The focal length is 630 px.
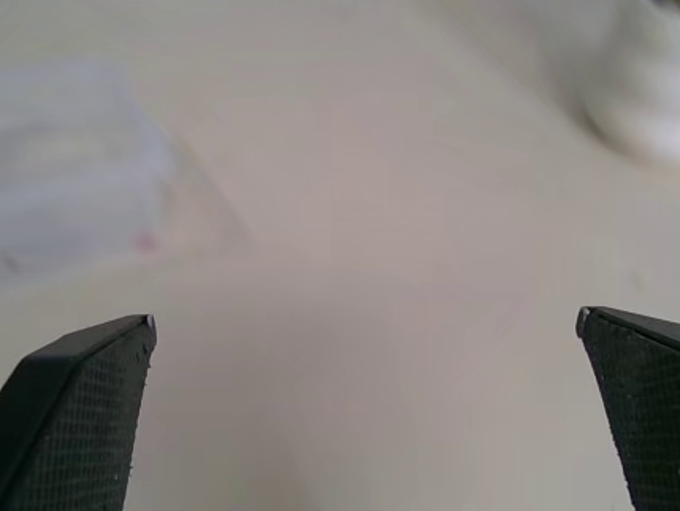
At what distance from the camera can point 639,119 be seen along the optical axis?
0.354 meters

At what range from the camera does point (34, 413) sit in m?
0.064

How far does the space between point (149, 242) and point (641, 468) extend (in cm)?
22.7

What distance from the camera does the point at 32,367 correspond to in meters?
0.072

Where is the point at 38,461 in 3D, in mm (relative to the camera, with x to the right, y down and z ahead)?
(-30, 21, 61)

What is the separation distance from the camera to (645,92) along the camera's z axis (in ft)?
1.128

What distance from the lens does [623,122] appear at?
361 millimetres

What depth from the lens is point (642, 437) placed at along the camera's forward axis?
85 mm

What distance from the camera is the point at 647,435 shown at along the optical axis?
83 mm

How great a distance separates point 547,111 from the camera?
1.332 feet

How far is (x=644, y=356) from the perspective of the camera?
0.278 ft

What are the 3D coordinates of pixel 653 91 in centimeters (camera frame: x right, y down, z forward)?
(16.8, -8.8, 34.0)

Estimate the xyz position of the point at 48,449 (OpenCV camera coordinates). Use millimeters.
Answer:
(-30, 20, 63)
